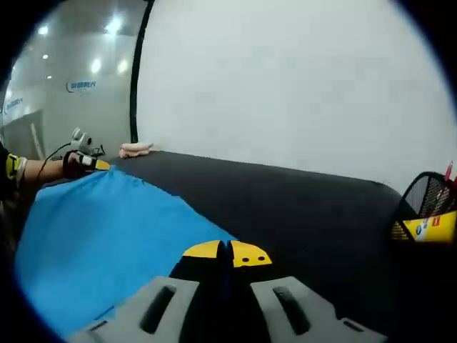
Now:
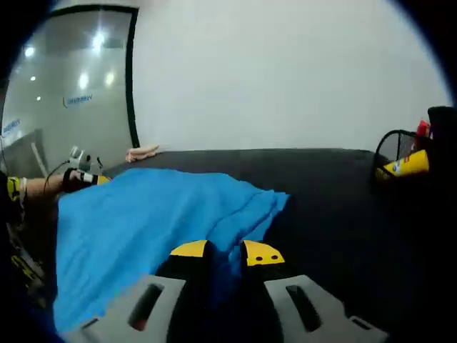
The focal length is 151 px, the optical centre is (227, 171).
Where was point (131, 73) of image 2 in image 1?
[138, 64]
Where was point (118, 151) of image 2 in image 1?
[113, 144]
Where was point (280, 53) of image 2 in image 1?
[295, 56]
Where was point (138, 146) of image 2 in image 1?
[135, 140]
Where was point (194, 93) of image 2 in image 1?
[195, 91]
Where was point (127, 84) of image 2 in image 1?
[133, 75]
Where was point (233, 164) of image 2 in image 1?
[219, 182]
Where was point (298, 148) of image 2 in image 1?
[303, 169]
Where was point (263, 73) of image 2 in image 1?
[272, 77]
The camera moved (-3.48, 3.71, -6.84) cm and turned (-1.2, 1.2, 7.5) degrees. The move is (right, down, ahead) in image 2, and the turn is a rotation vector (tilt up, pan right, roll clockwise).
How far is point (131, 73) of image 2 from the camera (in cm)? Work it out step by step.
Same point in image 1: (138, 64)
Lens distortion: too large to triangulate
Depth ≈ 83.3 cm
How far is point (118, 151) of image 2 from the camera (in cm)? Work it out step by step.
Same point in image 1: (113, 144)
Lens distortion: too large to triangulate
Depth ≈ 91.8 cm
